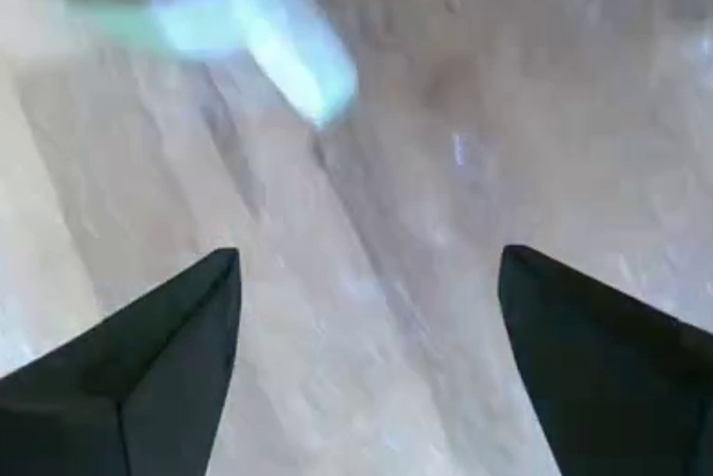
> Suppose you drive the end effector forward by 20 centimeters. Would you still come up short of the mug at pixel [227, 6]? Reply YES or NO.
NO.
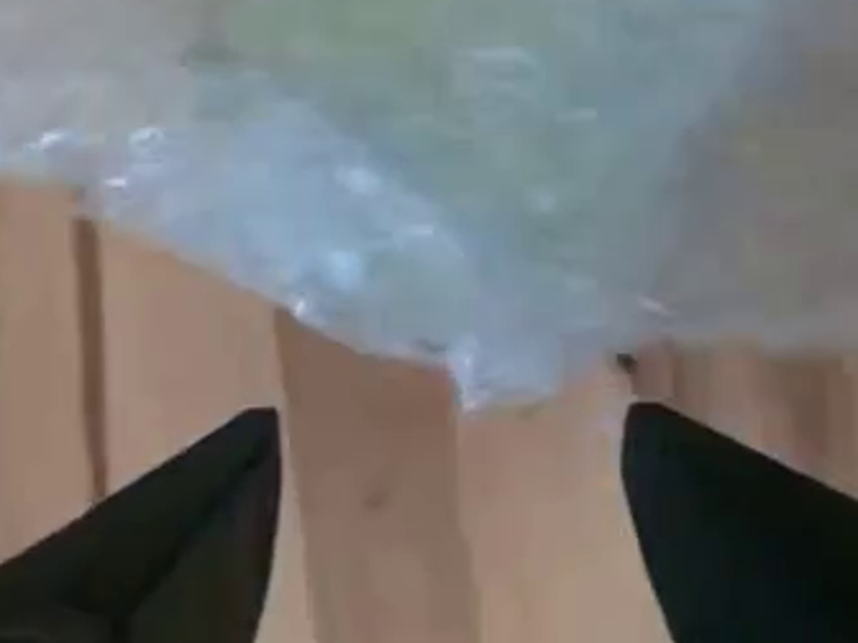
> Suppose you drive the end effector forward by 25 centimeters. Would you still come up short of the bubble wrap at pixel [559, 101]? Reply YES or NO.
NO.
